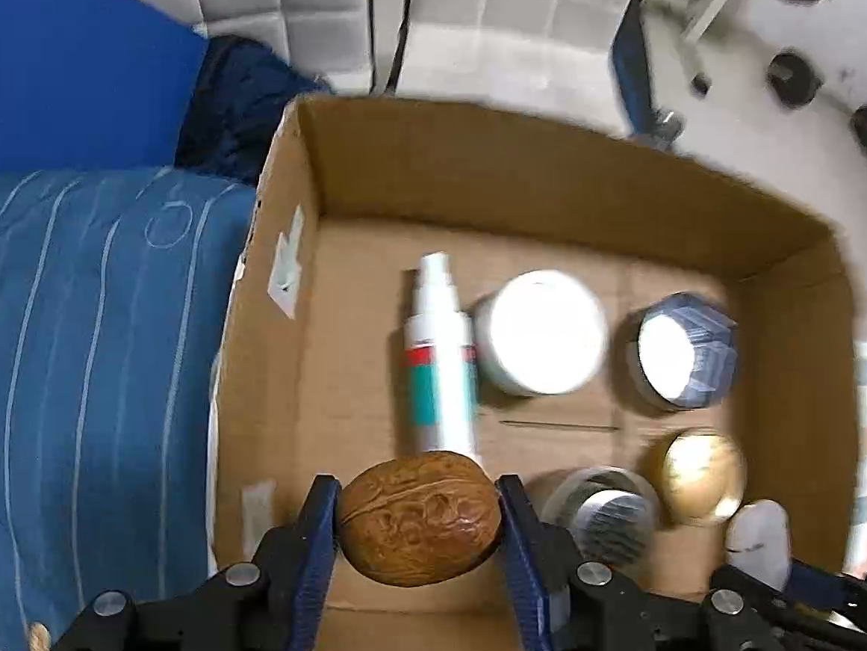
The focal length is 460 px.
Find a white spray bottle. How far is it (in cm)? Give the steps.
Location: (438, 359)
Edge pixels: (409, 361), (471, 358)
Span in the image = √((471 − 409)² + (361 − 358)²) = 62 px
Actual span ≈ 3.4 cm
Depth = focal length × actual span / span in the image = 460 × 3.4 / 62 = 25.2 cm
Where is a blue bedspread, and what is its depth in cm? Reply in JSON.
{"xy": [36, 345], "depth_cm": 24.4}
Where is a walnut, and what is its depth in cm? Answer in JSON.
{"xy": [418, 517], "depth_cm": 10.0}
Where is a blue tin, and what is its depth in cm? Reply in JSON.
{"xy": [683, 349], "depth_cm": 24.5}
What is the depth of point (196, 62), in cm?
52.0
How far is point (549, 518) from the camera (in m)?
0.217
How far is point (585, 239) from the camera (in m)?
0.282
